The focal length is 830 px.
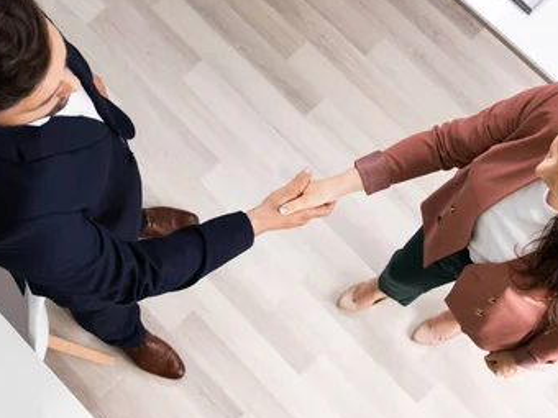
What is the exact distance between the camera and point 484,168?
5.29 feet

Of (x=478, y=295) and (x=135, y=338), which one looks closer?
(x=478, y=295)

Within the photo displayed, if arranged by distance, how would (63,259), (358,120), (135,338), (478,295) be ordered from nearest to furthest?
(63,259) → (478,295) → (135,338) → (358,120)

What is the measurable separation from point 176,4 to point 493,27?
102 centimetres

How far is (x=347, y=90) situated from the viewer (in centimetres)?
269

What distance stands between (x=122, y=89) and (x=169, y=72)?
162mm

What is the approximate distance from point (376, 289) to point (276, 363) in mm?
371

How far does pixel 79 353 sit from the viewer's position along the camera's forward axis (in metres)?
2.26

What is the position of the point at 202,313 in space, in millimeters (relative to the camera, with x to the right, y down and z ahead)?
(-228, 314, 2490)

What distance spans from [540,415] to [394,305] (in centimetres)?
52

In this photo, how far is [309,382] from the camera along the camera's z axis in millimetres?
2447

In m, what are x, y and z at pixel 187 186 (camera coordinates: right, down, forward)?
(-0.28, -0.07, 2.59)

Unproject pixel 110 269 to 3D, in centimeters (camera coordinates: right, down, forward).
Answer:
(-30, 11, 149)

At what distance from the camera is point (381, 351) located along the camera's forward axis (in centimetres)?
248

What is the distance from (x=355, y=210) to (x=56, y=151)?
1.35m

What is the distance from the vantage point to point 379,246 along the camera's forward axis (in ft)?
8.44

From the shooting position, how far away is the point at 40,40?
3.95ft

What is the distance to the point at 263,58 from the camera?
2.71 m

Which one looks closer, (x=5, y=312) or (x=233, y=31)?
(x=5, y=312)

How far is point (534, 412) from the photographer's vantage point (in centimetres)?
246

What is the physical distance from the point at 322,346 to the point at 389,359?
0.20 m

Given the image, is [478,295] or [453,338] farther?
[453,338]

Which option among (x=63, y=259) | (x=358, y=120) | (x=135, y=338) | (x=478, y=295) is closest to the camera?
(x=63, y=259)
